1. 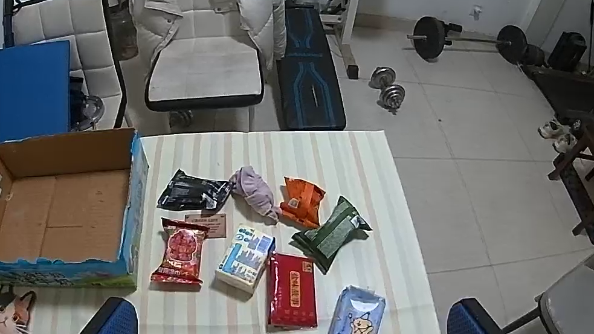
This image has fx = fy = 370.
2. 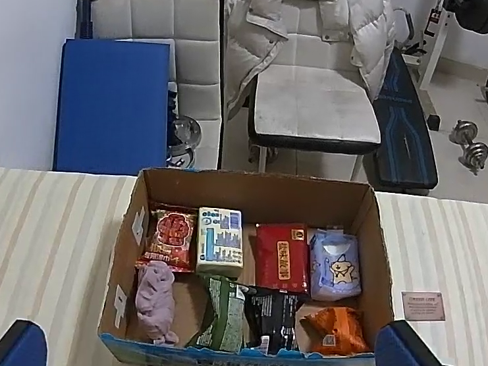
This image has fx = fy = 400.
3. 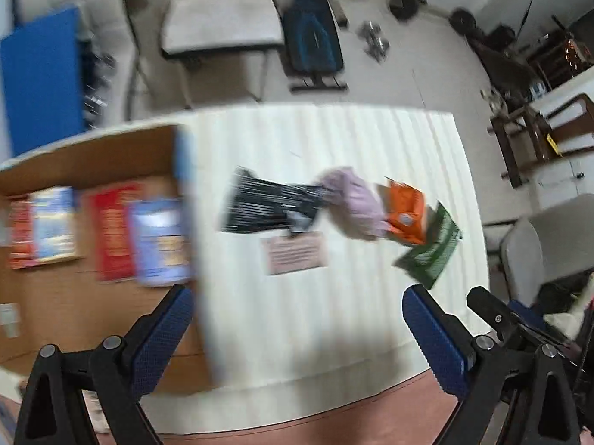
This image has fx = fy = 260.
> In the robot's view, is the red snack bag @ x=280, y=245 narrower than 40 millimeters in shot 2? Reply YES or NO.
NO
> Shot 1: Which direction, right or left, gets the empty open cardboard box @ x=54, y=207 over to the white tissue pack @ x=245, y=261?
right
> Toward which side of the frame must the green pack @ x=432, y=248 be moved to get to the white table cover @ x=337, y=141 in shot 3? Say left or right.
left
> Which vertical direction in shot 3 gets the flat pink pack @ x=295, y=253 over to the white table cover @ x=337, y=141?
up
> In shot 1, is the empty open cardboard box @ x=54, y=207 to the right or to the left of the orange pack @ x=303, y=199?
left
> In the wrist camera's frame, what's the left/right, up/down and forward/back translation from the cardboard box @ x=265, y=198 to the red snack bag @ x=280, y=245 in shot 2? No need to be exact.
right: 22 millimeters, then down: 70 millimeters, then back: 2 millimeters
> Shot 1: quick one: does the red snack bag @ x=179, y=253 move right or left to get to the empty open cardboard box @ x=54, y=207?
left
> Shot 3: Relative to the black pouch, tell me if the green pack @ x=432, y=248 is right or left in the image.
right
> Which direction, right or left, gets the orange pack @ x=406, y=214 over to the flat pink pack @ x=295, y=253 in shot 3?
left
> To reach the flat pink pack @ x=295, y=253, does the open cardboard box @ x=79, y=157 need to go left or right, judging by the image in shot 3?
right
